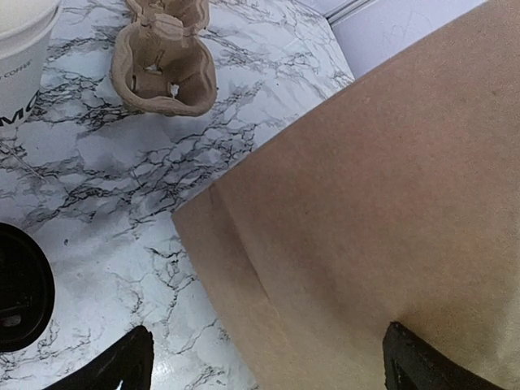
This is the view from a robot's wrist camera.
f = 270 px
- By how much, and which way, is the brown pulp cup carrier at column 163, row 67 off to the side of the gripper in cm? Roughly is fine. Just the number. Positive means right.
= -11
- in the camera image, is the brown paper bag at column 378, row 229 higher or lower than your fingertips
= higher
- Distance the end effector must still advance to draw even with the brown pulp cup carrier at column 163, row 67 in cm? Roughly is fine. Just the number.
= 23
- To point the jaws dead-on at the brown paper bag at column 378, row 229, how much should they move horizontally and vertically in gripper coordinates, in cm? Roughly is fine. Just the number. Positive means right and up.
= (4, 4)
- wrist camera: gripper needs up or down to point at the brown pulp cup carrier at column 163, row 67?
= up
